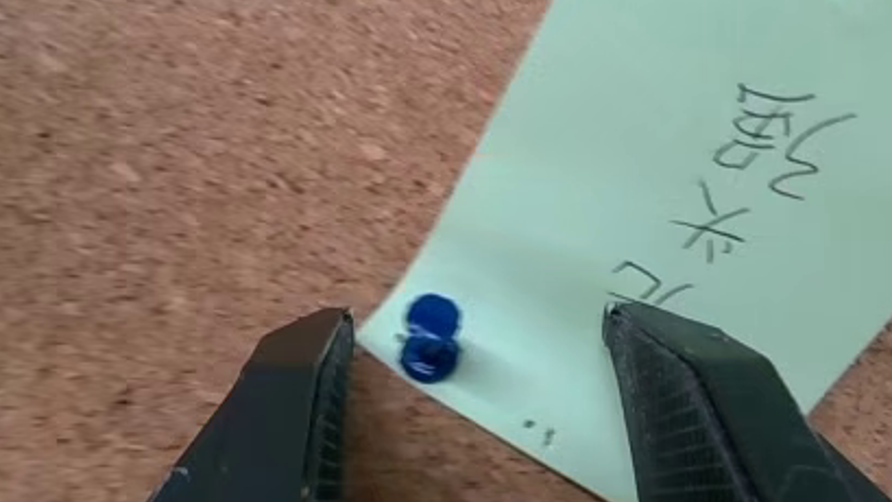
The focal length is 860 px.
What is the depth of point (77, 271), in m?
0.113
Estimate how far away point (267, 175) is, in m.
0.124
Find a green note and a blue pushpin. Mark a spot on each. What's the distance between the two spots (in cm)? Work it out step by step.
Green note: at (786, 81), depth ≈ 8.8 cm
Blue pushpin: at (432, 317), depth ≈ 10.6 cm
Difference across the image ≈ 4.4 cm
Depth difference = 10.6 - 8.8 = 1.8 cm
Distance = sqrt(difference across the image^2 + depth difference^2) = sqrt(4.4^2 + 1.8^2) = 4.8 cm
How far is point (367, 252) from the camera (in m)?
0.118
